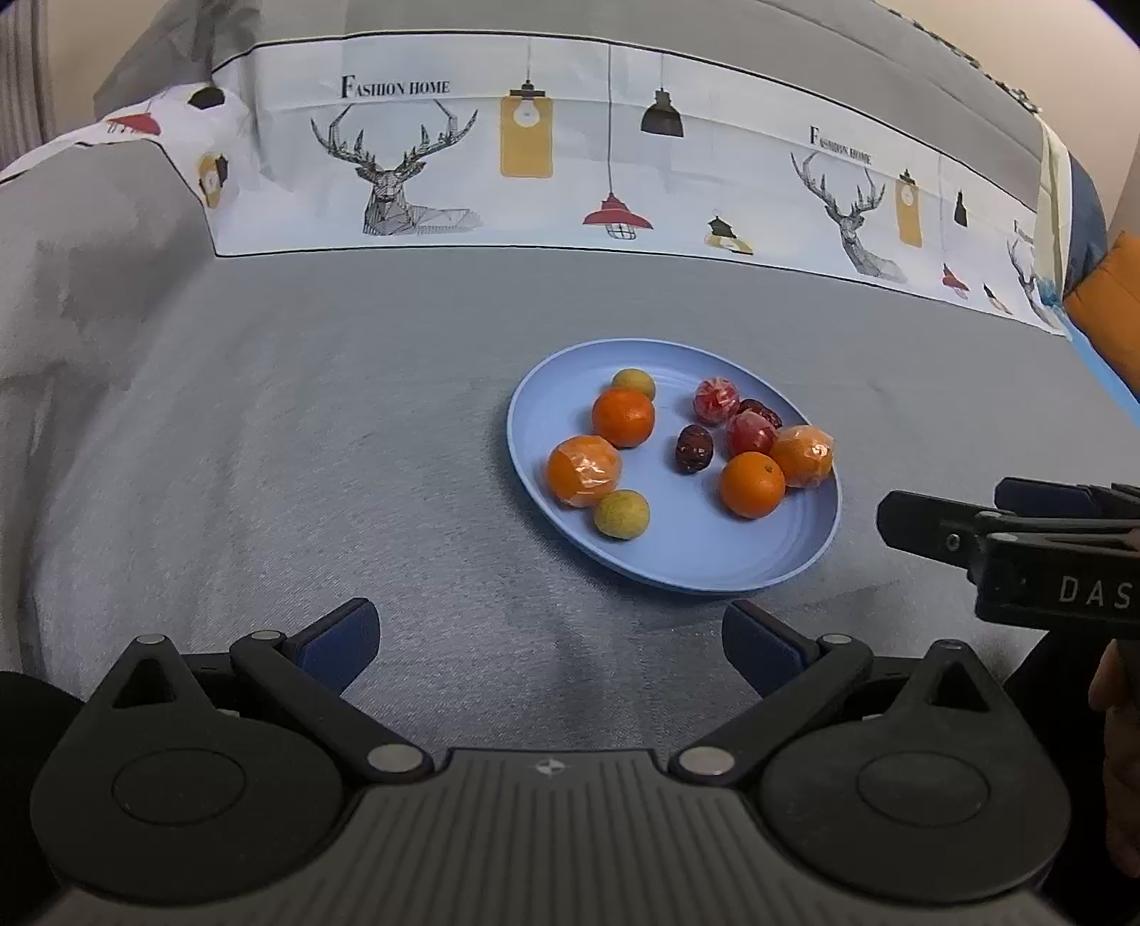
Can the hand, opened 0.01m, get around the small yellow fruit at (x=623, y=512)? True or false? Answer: false
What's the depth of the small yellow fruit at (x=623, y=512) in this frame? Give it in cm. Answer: 26cm
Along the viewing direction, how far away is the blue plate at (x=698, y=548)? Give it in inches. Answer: 11in
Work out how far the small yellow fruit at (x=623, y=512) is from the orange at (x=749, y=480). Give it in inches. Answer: 3in
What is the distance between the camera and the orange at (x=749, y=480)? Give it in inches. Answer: 11in
